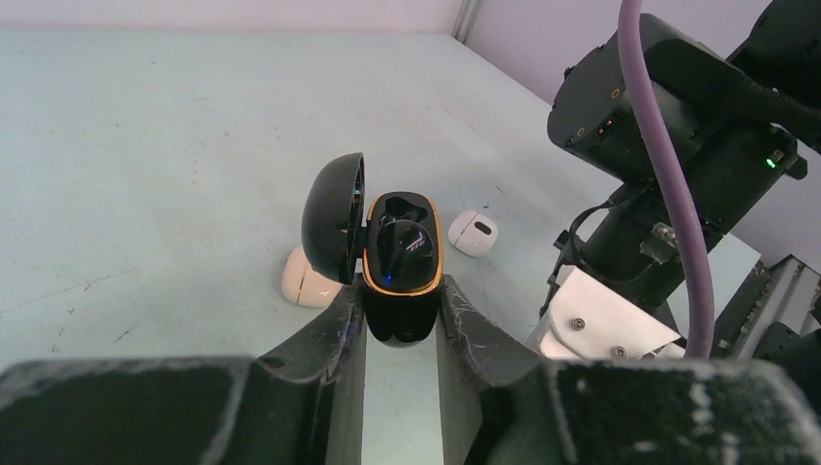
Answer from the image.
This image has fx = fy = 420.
[request] Planning a pinch grasp: is the black earbud @ (403, 239) narrower than the 3 centimetres finger gap?
[A] No [B] Yes
[reply] B
[request] how wide would u say the lid is
[reply] 1.6 centimetres
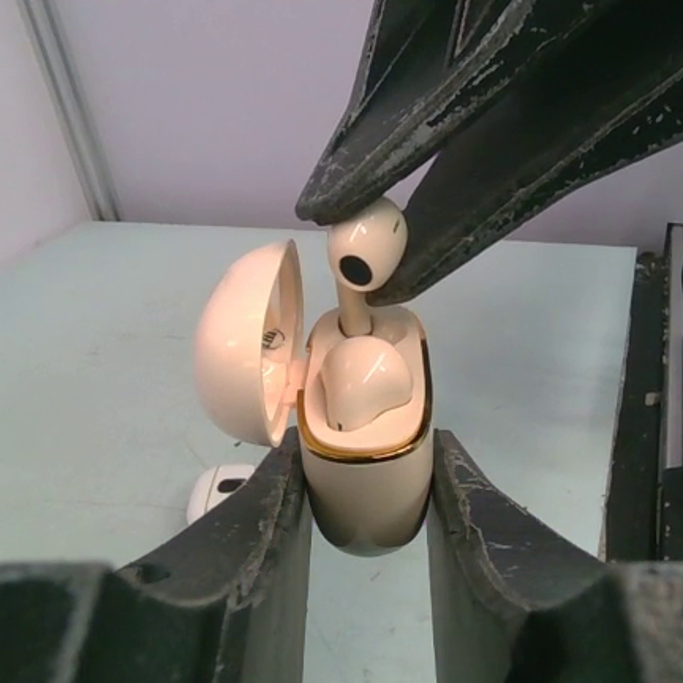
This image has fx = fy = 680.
[request] how wide would u say the white earbud @ (366, 373) is
[reply] 1.4 centimetres
